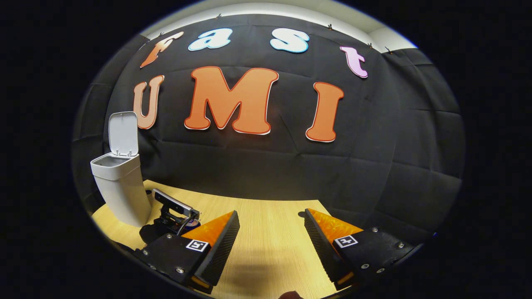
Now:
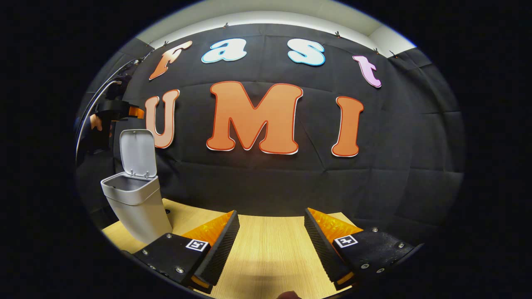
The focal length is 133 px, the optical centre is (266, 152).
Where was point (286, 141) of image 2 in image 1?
[258, 121]
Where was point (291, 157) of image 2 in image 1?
[264, 138]
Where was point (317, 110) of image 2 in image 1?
[293, 93]
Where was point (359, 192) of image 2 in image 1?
[336, 180]
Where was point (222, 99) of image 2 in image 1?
[201, 82]
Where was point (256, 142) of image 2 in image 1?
[229, 121]
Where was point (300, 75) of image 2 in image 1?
[279, 61]
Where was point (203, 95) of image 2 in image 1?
[185, 80]
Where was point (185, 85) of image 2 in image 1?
[170, 71]
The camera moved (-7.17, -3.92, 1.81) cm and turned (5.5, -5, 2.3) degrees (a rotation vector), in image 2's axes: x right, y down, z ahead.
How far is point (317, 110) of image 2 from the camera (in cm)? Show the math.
Match in image 1: (293, 93)
Lens distortion: too large to triangulate
Depth ≈ 53.5 cm
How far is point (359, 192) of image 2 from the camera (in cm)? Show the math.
Match in image 1: (336, 180)
Lens distortion: too large to triangulate
Depth ≈ 63.9 cm
